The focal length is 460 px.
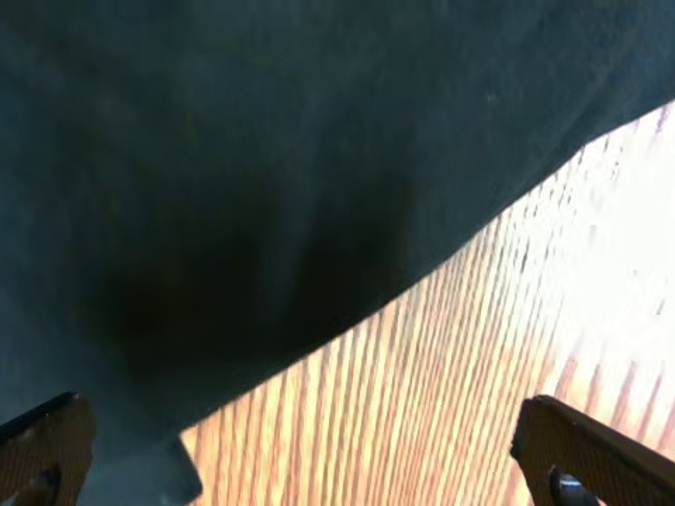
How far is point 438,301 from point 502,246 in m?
0.03

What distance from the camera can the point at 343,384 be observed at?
0.586ft

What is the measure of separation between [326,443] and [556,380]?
92mm

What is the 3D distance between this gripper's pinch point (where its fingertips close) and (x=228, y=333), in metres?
0.04

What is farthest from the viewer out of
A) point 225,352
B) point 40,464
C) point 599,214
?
point 599,214

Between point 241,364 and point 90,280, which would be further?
point 241,364

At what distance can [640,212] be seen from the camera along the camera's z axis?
0.16m

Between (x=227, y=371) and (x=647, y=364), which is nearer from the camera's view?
(x=227, y=371)

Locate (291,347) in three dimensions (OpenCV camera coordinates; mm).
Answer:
(-13, 27, 129)

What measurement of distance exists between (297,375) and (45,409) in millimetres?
109

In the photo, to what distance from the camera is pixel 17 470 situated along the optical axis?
6.8 centimetres

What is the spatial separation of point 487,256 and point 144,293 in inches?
4.42

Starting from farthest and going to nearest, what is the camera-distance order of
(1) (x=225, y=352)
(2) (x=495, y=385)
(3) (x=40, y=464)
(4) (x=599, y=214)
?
(2) (x=495, y=385)
(4) (x=599, y=214)
(1) (x=225, y=352)
(3) (x=40, y=464)

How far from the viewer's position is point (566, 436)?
0.267ft

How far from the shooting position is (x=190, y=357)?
4.74 inches

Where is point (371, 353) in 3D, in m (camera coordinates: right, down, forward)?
(0.013, 0.038, 0.174)

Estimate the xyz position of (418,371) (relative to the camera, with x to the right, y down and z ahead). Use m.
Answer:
(0.030, 0.045, 0.177)

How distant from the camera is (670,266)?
0.16 meters

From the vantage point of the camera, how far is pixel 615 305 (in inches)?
6.56

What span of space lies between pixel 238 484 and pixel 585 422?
161mm

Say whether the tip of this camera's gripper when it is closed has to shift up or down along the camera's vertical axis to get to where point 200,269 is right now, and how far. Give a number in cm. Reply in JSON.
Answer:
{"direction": "up", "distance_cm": 3.0}

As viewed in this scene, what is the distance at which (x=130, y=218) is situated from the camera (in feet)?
0.33

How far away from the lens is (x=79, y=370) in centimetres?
11.0

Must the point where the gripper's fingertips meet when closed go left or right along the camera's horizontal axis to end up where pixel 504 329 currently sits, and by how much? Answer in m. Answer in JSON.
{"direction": "right", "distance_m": 0.067}

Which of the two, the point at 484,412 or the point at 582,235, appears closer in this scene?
the point at 582,235

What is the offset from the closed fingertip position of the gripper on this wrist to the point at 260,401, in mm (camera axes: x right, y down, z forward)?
(-24, 25, 88)
